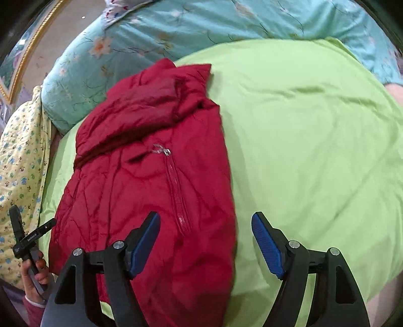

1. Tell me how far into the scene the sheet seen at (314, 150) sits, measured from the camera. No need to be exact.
The camera is 168 millimetres from the sheet seen at (314, 150).
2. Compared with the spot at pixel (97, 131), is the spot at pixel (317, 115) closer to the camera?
yes
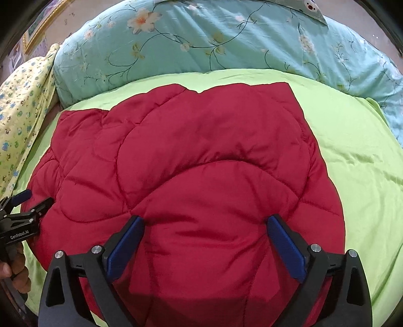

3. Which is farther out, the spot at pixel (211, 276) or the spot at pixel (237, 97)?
The spot at pixel (237, 97) is more distant.
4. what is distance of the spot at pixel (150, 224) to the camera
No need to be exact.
Roughly 109 millimetres.
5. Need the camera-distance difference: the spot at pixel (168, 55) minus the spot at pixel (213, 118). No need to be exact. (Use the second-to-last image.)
211 millimetres behind.
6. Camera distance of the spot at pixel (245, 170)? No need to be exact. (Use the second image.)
About 116 millimetres from the camera.
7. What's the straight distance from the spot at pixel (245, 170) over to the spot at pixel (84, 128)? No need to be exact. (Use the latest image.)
Best guess: 253 millimetres.
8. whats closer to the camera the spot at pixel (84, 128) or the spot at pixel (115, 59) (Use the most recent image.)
The spot at pixel (84, 128) sits closer.
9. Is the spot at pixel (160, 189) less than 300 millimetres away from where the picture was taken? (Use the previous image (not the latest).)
yes
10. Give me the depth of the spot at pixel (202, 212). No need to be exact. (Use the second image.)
104 millimetres or so.
